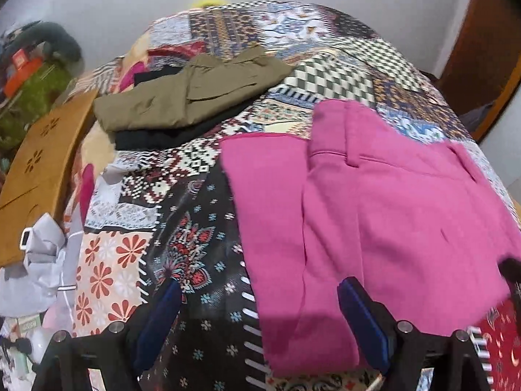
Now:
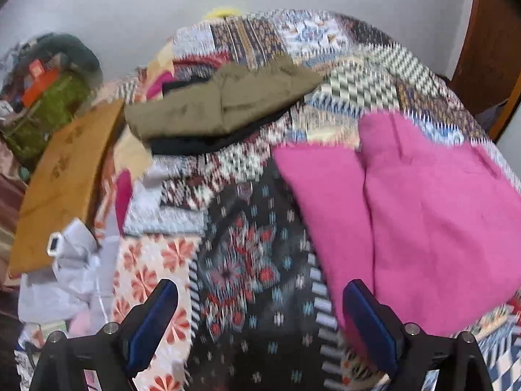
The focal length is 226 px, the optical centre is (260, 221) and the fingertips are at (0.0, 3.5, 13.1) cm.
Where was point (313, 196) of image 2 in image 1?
[247, 196]
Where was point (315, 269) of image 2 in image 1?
[244, 276]
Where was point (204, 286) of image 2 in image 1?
[152, 284]
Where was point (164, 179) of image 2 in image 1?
[124, 173]
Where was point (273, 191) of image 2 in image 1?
[220, 188]
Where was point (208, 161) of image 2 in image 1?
[168, 155]
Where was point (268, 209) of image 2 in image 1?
[210, 206]
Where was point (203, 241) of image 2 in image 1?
[153, 238]
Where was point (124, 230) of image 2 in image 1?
[87, 225]
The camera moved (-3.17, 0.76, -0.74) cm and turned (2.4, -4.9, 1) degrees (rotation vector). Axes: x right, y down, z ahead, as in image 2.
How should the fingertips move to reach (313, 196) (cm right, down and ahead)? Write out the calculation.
In image 1: (247, 196)
Lens distortion: small
Corrected for the turn = (247, 196) rotated by (-2.4, 4.9, -1) degrees = (266, 206)
Shift in x = 266 - 313 = -47 px
Pixels from centre = 266 - 260 = 6 px
Depth = (focal length × move right - pixels from centre × move ahead) / shift = (226 × (-3.17) - 6 × (-0.74)) / (-47) = (-716.42 - (-4.44)) / (-47) = -711.98 / (-47) = 15.1 cm
Right of the camera = (x - centre x) × depth / focal length = (313 - 260) × 15.1 / 226 = 3.5 cm
Down from the camera = (y - centre y) × depth / focal length = (196 - 221) × 15.1 / 226 = -1.7 cm
Offset = (right, down, depth) - fingertips = (3.5, -1.7, 15.1) - (0.0, 3.5, 13.1) = (3.5, -5.2, 2.0) cm
Would closing now pinch that exact spot? no
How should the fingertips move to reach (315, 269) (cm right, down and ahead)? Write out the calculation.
In image 1: (244, 276)
Lens distortion: small
Corrected for the turn = (244, 276) rotated by (-2.4, 4.9, -1) degrees = (264, 286)
Shift in x = 264 - 315 = -51 px
Pixels from centre = 264 - 260 = 4 px
Depth = (focal length × move right - pixels from centre × move ahead) / shift = (226 × (-3.17) - 4 × (-0.74)) / (-51) = (-716.42 - (-2.96)) / (-51) = -713.46 / (-51) = 14.0 cm
Right of the camera ≈ 3.5 cm
Down from the camera ≈ 3.1 cm
Offset = (right, down, depth) - fingertips = (3.5, 3.1, 14.0) - (0.0, 3.5, 13.1) = (3.5, -0.4, 0.9) cm
Would closing now pinch that exact spot? maybe
